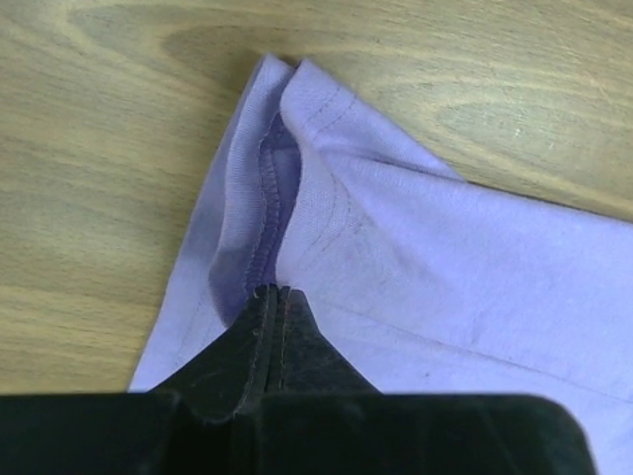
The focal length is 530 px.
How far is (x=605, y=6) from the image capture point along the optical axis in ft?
0.590

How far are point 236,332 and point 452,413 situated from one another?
76 mm

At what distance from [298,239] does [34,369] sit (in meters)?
0.107

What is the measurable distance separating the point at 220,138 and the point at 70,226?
0.058 meters

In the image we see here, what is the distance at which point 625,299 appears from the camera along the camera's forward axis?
220 millimetres

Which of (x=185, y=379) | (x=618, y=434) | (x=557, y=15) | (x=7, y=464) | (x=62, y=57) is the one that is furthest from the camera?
(x=618, y=434)

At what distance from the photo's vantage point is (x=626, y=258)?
213 millimetres

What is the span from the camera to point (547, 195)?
20.0 centimetres

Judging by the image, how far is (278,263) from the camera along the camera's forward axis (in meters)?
0.180

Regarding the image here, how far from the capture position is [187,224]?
0.585ft

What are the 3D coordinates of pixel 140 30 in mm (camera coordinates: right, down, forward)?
(-53, -62, 156)

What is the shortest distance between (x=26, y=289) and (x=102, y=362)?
0.038 metres

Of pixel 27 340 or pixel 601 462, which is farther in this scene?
pixel 601 462

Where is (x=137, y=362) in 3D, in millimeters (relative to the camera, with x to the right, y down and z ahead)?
(-66, 46, 192)

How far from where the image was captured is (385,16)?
0.551 ft

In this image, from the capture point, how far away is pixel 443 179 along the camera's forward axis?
18.6 centimetres

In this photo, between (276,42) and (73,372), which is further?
(73,372)

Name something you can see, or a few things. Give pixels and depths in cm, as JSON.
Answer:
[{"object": "hemmed cloth", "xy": [311, 179], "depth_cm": 17.3}]
